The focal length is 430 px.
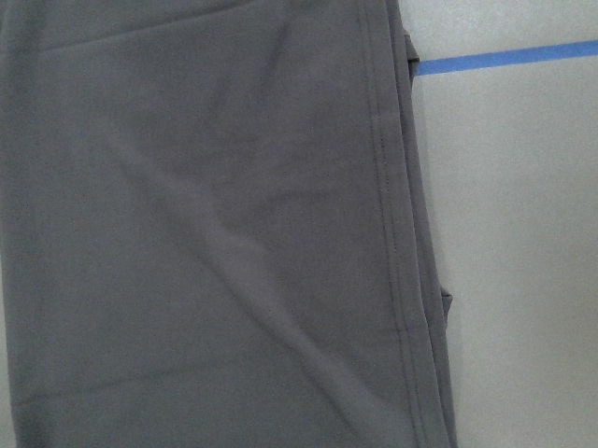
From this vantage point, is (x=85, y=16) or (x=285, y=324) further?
(x=85, y=16)

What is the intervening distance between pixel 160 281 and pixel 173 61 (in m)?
0.174

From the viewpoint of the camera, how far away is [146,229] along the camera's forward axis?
13.46 inches

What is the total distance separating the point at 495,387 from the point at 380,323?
8.7cm

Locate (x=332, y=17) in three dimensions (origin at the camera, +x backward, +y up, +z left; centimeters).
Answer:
(-31.8, 15.1, -2.4)

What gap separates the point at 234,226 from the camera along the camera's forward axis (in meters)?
0.328

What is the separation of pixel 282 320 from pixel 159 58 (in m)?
0.228

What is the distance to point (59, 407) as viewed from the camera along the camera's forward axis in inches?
13.77

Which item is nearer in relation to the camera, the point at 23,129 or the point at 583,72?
the point at 583,72

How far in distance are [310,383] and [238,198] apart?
14.7 cm

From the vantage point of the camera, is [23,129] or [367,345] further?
[23,129]

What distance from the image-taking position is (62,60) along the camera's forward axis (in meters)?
0.360

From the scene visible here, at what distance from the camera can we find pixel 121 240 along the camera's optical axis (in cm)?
34.6

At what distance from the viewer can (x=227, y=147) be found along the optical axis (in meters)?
0.330

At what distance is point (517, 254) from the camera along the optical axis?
293 mm

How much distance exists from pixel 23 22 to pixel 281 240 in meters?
0.293

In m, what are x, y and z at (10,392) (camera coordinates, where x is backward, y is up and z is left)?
(-0.359, -0.142, 0.242)

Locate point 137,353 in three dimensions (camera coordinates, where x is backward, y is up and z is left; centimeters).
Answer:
(-34.0, -10.3, 12.8)

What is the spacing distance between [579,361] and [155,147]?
0.340 meters

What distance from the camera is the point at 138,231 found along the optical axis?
1.126ft

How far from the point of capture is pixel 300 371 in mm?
317
